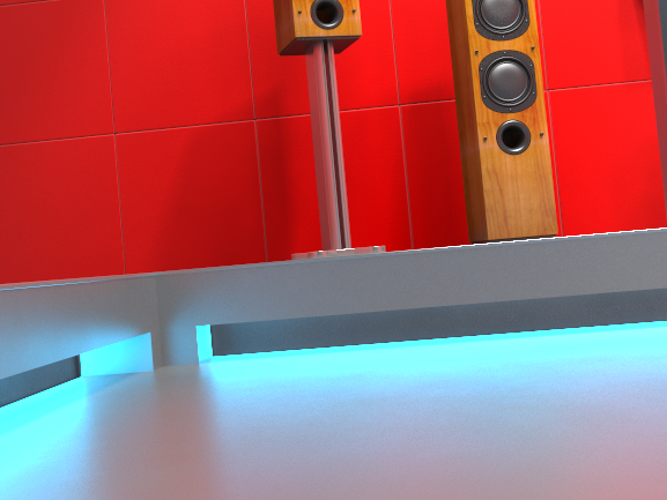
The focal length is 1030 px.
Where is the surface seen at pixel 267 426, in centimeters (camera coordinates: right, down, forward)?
(-10, 27, 158)

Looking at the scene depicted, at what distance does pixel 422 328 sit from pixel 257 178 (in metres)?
0.93

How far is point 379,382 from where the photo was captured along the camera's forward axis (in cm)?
201

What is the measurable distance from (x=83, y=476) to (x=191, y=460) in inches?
5.5

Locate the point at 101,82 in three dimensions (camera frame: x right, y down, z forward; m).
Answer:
(-0.82, -0.59, 3.56)

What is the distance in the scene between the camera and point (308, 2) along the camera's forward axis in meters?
2.94

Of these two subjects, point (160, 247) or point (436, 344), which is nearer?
point (436, 344)

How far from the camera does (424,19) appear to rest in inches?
137

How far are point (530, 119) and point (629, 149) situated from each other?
0.67 meters

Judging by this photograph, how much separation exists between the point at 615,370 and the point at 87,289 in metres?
1.07

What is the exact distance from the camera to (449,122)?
3.48m

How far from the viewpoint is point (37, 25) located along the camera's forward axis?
11.7ft

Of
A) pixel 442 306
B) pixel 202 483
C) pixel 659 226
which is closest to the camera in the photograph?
pixel 202 483

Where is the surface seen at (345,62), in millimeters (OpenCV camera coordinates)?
(40, -644, 3502)

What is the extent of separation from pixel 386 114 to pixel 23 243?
135 centimetres

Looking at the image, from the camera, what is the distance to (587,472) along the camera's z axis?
1100 millimetres

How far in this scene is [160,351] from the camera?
273cm

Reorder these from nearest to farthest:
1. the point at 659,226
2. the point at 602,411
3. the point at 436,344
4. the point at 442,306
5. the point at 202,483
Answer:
the point at 202,483, the point at 602,411, the point at 436,344, the point at 442,306, the point at 659,226

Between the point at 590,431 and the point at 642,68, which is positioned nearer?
the point at 590,431

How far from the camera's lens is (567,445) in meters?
1.26

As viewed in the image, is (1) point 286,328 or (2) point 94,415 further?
(1) point 286,328

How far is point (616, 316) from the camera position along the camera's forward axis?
9.38ft

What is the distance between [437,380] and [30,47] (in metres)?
2.26
